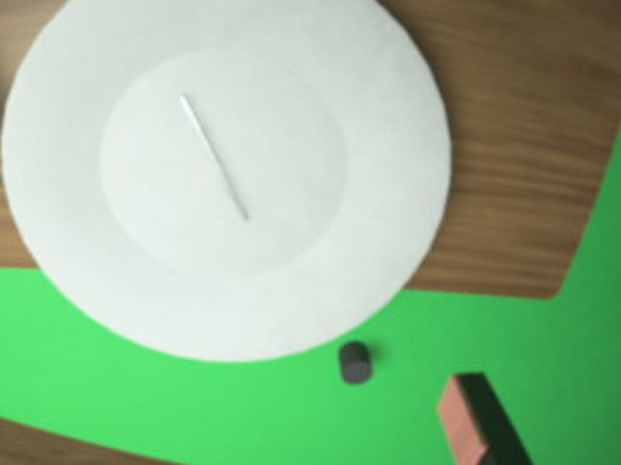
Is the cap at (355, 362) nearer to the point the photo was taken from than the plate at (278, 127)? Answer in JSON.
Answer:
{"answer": false}
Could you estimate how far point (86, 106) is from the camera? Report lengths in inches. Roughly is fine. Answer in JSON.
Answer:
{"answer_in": 8}
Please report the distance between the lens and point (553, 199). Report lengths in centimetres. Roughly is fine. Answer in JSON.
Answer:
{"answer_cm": 25}
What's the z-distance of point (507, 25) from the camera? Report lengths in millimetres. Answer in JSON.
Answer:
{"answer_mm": 204}
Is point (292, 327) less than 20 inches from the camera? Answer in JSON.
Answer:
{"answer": true}
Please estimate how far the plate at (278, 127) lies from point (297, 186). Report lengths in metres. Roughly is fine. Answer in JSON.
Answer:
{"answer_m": 0.03}
